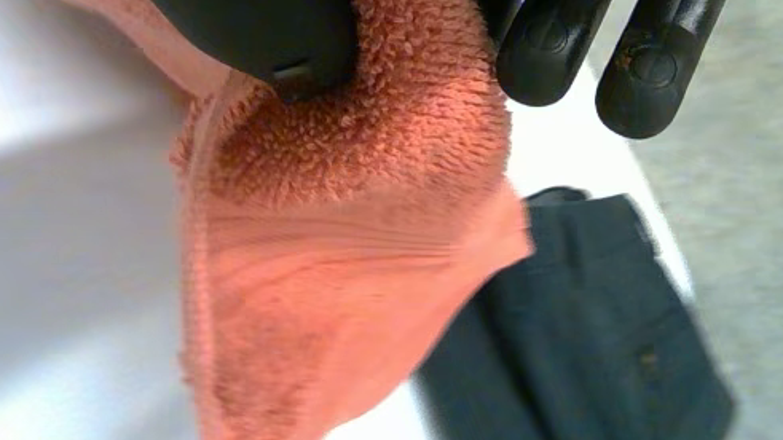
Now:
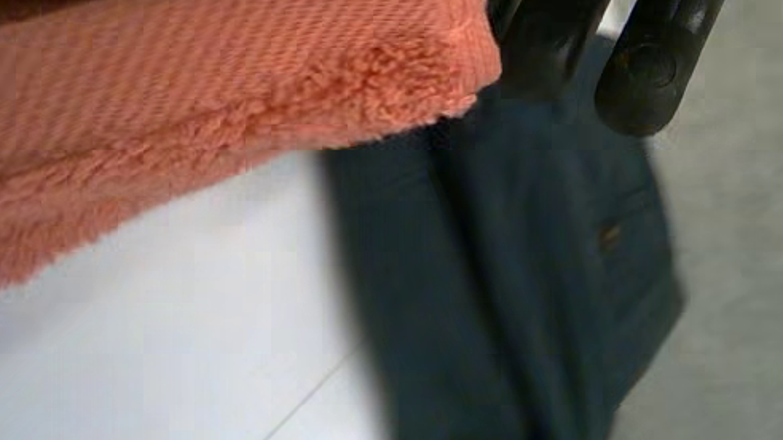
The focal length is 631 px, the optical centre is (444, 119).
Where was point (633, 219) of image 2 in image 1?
[668, 341]
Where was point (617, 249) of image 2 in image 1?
[658, 371]
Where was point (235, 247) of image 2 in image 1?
[365, 431]
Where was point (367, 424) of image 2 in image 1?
out of view
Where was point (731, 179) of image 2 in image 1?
[768, 273]
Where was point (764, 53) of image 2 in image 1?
[766, 159]
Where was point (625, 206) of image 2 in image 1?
[658, 332]
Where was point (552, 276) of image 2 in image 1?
[597, 411]
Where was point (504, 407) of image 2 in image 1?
out of view
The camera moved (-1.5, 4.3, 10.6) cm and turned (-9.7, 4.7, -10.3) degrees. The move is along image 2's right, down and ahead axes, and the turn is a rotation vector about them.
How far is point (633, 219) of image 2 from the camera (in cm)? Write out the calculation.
In image 1: (668, 341)
Lens distortion: small
Corrected for the turn = (668, 341) rotated by (9.7, -4.7, 10.3) degrees = (572, 253)
Shift in x = 572 - 633 = -61 px
Pixels from centre = 572 - 444 = 128 px
Depth = (focal length * move right - pixels from centre * move ahead) / shift = (631 * (-1.5) - 128 * 10.6) / (-61) = (-946.5 - 1356.8) / (-61) = -2303.3 / (-61) = 37.8 cm
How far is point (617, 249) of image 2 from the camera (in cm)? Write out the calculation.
In image 1: (658, 371)
Lens distortion: small
Corrected for the turn = (658, 371) rotated by (9.7, -4.7, 10.3) degrees = (557, 277)
Shift in x = 557 - 617 = -60 px
Pixels from centre = 557 - 444 = 113 px
Depth = (focal length * move right - pixels from centre * move ahead) / shift = (631 * (-1.5) - 113 * 10.6) / (-60) = (-946.5 - 1197.8) / (-60) = -2144.3 / (-60) = 35.7 cm
